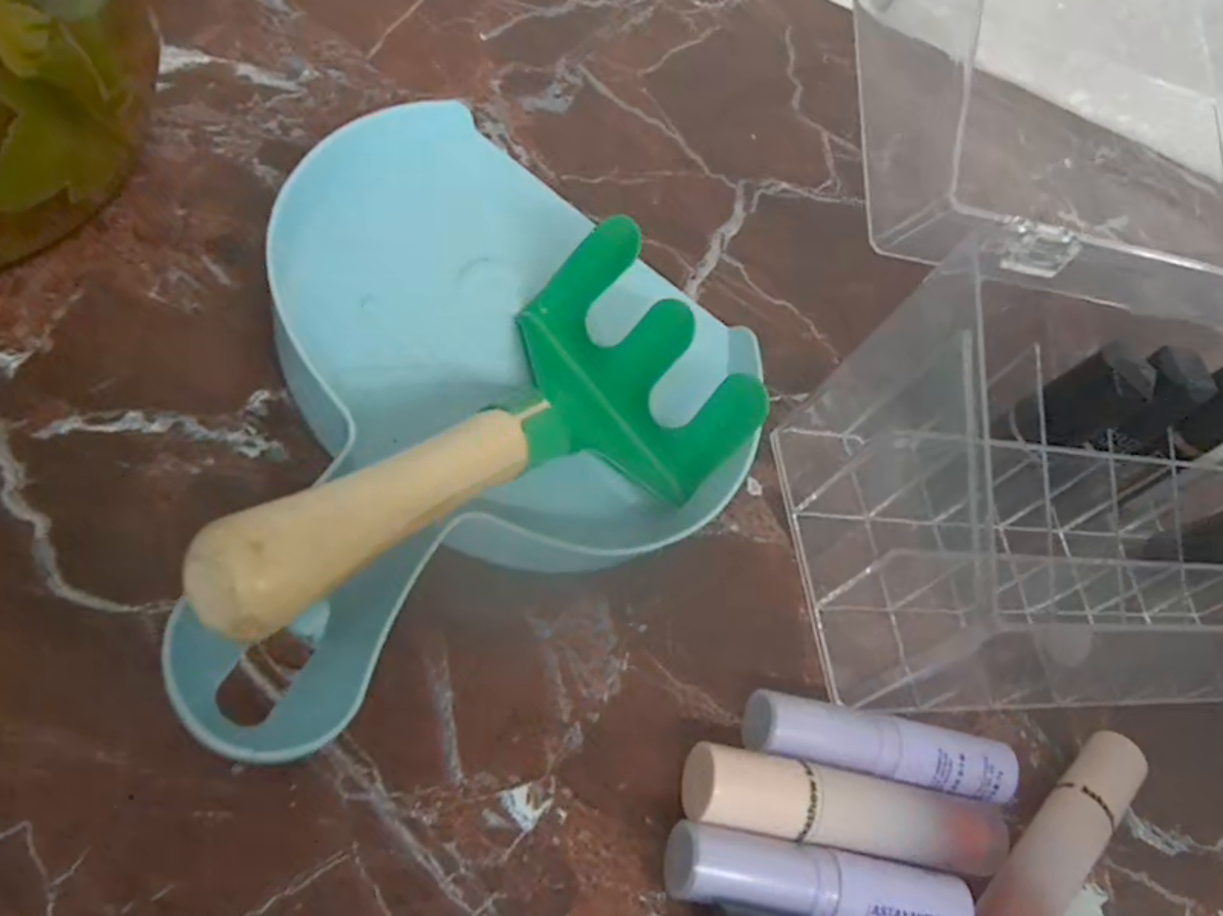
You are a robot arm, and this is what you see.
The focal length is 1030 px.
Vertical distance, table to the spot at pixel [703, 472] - 0.016 metres
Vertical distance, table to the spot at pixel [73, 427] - 0.000 metres
